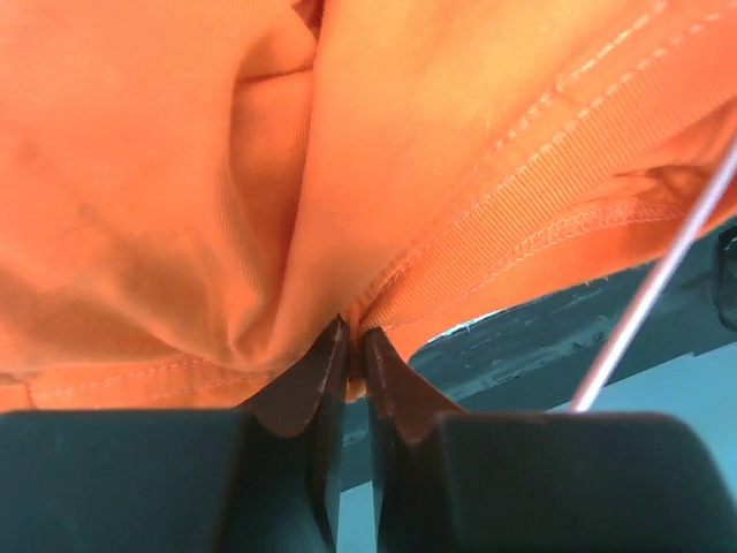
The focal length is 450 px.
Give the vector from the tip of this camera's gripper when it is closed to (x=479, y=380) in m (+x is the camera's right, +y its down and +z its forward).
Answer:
(0.092, 0.057, 0.191)

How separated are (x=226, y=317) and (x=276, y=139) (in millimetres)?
47

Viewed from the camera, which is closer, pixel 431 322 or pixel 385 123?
pixel 385 123

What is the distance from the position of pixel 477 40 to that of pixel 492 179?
32mm

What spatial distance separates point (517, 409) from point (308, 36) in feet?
1.14

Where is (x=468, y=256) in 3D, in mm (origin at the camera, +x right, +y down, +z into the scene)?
(29, -6, 120)

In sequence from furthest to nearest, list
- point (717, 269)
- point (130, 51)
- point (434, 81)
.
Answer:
point (717, 269) → point (434, 81) → point (130, 51)

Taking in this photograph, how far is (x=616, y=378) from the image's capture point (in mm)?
366

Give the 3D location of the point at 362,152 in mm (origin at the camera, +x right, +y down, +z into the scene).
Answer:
(1, -26, 92)

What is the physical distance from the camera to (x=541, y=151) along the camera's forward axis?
0.11m

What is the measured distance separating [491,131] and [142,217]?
0.245 ft

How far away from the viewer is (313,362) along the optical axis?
0.351ft

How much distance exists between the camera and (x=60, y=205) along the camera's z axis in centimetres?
8.1

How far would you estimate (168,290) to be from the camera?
105mm

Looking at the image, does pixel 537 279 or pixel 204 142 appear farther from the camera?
pixel 537 279

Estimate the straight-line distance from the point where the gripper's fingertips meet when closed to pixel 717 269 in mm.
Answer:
311

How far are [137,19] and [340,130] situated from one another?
3.8cm

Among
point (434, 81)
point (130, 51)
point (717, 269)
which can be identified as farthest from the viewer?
point (717, 269)

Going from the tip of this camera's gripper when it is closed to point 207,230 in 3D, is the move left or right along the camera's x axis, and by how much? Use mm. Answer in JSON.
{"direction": "left", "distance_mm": 30}

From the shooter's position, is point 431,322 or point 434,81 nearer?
point 434,81

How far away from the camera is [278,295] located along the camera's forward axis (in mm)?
115

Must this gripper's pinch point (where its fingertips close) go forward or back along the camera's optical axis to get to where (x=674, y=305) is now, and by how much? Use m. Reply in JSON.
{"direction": "forward", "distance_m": 0.182}

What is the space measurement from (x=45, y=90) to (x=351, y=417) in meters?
0.30

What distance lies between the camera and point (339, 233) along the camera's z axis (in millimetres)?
101

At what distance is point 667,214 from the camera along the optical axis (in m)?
0.14

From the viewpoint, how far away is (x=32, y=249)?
0.09 m

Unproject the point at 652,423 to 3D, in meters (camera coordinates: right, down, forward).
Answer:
(0.022, 0.010, 0.033)
